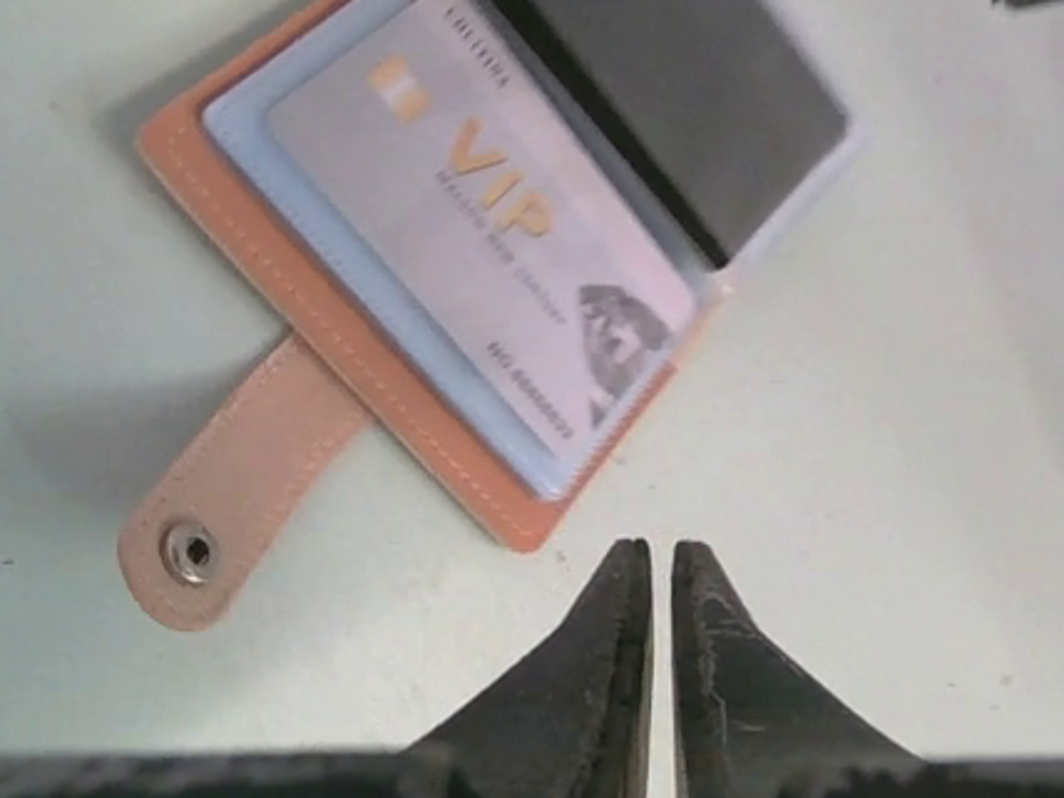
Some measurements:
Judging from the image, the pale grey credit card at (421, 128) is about 8.6 cm long.
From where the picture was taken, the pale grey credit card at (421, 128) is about 20.4 cm away.
